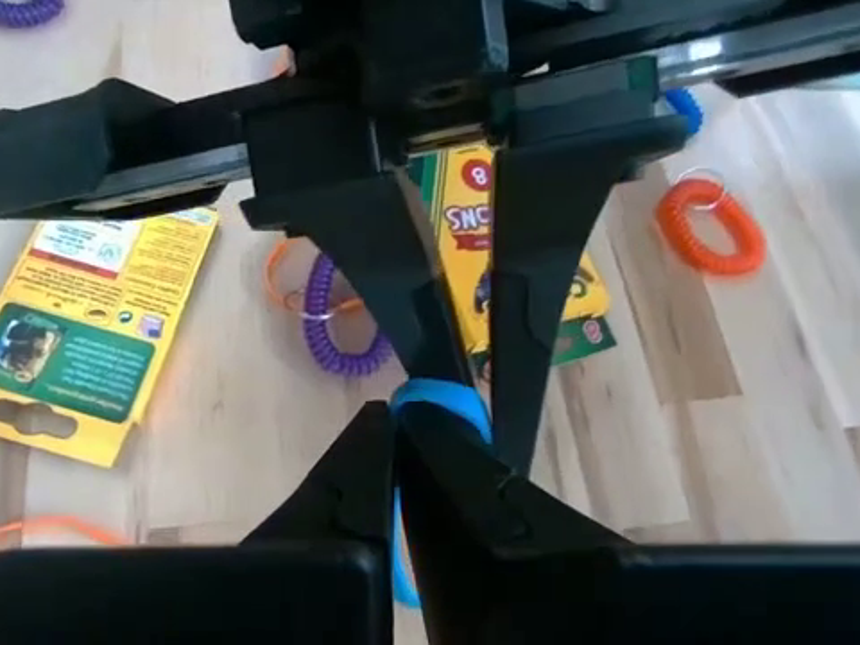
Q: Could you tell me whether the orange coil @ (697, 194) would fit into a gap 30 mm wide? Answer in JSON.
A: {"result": false}
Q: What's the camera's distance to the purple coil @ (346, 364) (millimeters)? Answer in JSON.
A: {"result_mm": 240}
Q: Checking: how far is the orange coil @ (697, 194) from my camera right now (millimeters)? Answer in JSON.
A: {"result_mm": 295}
